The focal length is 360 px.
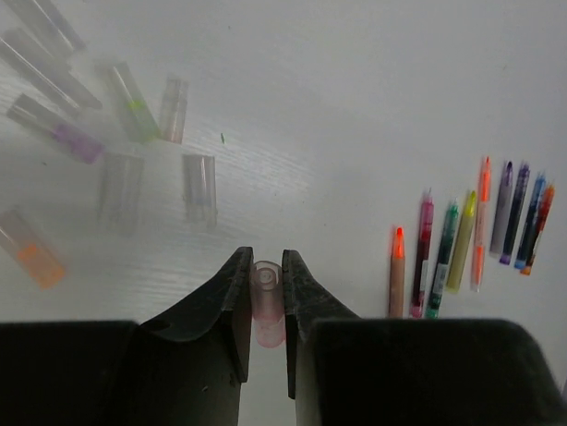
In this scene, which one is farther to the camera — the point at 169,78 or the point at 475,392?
the point at 169,78

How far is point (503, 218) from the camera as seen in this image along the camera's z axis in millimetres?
392

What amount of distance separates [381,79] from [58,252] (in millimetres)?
238

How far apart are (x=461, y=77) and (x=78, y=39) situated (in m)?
0.296

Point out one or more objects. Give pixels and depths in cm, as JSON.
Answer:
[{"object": "pale pink cap", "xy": [267, 311], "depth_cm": 13.5}, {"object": "white table", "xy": [354, 73], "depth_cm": 25.4}]

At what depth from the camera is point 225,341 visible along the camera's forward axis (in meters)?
0.076

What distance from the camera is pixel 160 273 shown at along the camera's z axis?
20.7 cm

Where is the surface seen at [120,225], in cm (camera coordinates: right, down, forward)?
(-8.7, 0.7, 19.1)

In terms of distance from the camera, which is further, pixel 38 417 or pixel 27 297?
pixel 27 297

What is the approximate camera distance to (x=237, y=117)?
0.706 feet

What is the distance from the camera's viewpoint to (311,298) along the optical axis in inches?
3.55

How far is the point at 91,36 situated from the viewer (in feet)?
0.555

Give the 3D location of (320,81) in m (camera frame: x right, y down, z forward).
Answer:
(0.025, -0.087, 0.241)

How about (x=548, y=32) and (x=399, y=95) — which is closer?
(x=399, y=95)

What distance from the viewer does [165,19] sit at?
0.185 metres

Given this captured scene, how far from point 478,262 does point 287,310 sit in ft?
1.181

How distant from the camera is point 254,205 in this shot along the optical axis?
231 millimetres

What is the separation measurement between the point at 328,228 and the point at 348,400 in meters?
0.240
